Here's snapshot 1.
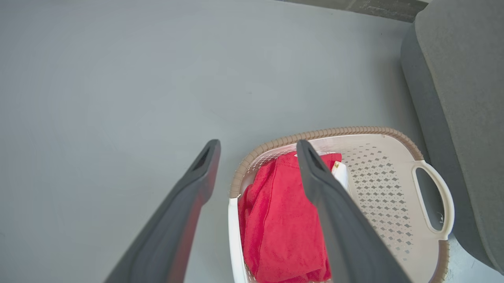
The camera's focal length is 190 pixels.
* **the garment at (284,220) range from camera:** 26 centimetres.
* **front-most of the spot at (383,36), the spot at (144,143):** The spot at (144,143).
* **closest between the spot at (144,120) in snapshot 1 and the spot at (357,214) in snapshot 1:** The spot at (357,214) in snapshot 1.
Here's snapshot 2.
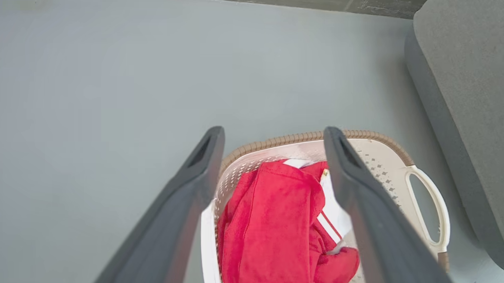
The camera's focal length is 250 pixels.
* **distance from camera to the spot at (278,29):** 54 centimetres.
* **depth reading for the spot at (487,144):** 37 centimetres.
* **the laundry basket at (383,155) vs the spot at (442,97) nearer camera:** The laundry basket at (383,155).
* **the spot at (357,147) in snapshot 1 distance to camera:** 32 centimetres.
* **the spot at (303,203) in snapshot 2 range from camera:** 33 centimetres.
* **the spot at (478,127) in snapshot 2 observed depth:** 38 centimetres.
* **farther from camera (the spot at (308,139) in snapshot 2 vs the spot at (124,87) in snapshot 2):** The spot at (124,87) in snapshot 2.
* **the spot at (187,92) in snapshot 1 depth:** 37 centimetres.
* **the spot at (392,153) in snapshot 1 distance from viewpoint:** 29 centimetres.
